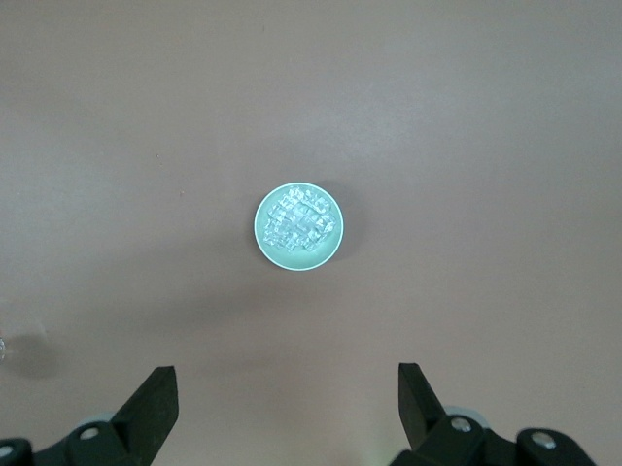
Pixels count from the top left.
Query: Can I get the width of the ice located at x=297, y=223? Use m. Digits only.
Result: 0.104
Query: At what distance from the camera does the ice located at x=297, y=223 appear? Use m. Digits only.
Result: 0.590
